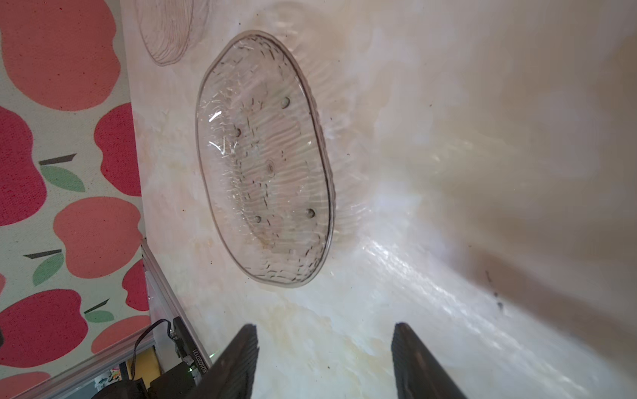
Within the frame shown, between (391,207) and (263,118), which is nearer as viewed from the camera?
(391,207)

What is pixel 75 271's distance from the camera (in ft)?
1.743

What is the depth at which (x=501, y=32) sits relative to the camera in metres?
0.081

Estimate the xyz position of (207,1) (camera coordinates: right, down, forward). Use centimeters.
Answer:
(-8.7, -14.6, 19.8)

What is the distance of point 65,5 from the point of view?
0.363 m

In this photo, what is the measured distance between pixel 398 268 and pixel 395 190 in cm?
3.7

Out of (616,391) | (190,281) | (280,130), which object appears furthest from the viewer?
(190,281)

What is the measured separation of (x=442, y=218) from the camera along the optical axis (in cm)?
10.6

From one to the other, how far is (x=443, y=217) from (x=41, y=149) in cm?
58.5

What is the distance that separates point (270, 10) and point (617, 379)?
0.215 metres

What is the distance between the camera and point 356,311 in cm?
15.4

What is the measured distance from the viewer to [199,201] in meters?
0.292

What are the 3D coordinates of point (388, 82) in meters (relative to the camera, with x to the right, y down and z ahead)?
(0.031, -0.048, 0.110)

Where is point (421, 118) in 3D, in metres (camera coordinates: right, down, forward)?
(0.043, -0.031, 0.104)

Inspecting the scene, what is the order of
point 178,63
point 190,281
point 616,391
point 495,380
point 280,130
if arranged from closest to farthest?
1. point 616,391
2. point 495,380
3. point 280,130
4. point 178,63
5. point 190,281

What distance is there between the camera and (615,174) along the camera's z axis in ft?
0.229

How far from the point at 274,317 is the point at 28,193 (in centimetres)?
49.0

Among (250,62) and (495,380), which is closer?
(495,380)

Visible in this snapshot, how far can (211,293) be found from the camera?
32.5 centimetres

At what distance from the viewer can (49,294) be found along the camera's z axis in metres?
0.517

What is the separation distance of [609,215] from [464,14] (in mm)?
75

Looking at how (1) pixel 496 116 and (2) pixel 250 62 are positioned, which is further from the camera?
(2) pixel 250 62

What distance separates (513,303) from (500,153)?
5.3cm
